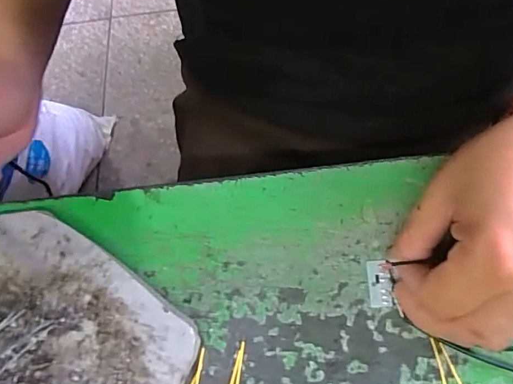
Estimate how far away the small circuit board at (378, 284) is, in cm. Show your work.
Edge pixels: (378, 260), (382, 309)
Real size: about 2.7 cm
Apparent size = sqrt((382 - 378)^2 + (309 - 260)^2) = 49 px
Focal length: about 430 px
Distance from the camera = focal length * real size / apparent size = 430 * 2.7 / 49 = 23.7 cm
